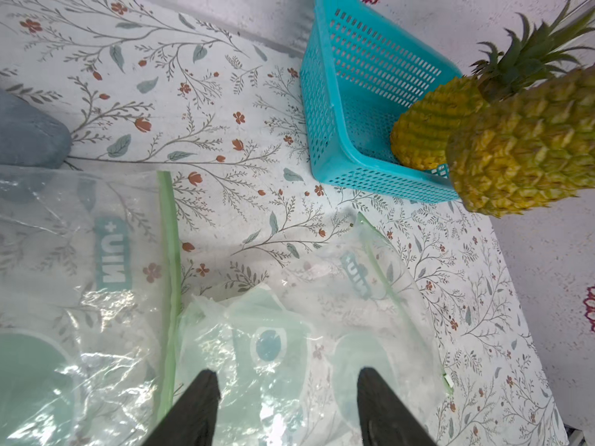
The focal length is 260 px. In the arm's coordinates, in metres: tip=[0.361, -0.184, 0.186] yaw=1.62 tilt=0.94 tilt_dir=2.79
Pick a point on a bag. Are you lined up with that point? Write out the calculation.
Bag: pixel (57, 247)
Going straight down, the gripper lands at: (203, 358)
Offset right in the image ≈ -0.124 m
Offset up in the image ≈ 0.080 m
Image right, in the arm's axes = (cos(yaw), sin(yaw)) = (cos(1.62), sin(1.62)) = (-0.049, 0.999)
Image up, in the arm's axes = (-sin(yaw), cos(yaw)) = (-0.999, -0.049)
Move = offset right × image right + offset up × image up = -0.124 × (-0.049, 0.999) + 0.080 × (-0.999, -0.049) = (-0.074, -0.128) m
New position = tip + move = (0.361, -0.184) + (-0.074, -0.128) = (0.287, -0.312) m
Length of the move = √((-0.074)² + (-0.128)²) = 0.148 m
Lined up (within 0.02 m)? 0.148 ≥ 0.02, so no
